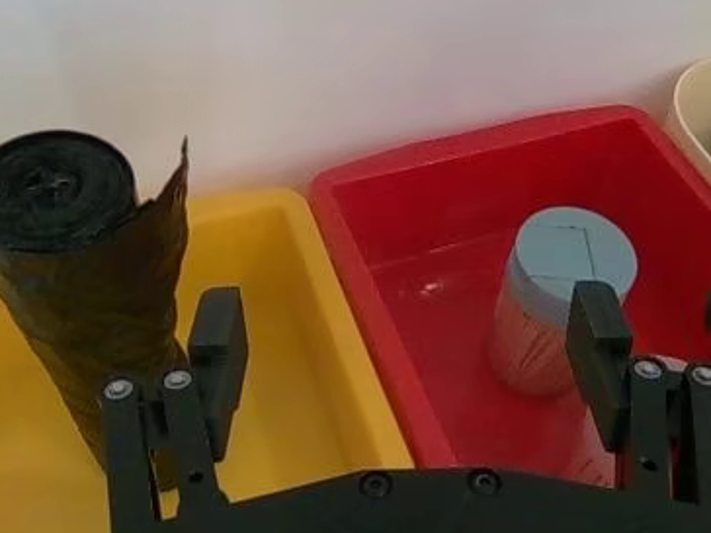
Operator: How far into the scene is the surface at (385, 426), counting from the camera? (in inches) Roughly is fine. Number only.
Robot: 11
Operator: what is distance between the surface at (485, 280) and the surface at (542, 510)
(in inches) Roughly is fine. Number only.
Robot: 12
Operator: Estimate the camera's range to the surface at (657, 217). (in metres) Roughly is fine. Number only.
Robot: 0.39
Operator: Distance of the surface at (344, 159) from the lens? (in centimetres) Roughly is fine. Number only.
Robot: 37
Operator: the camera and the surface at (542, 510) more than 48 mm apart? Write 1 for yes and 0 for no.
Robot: 1
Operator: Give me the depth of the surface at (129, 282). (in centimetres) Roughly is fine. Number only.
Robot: 22
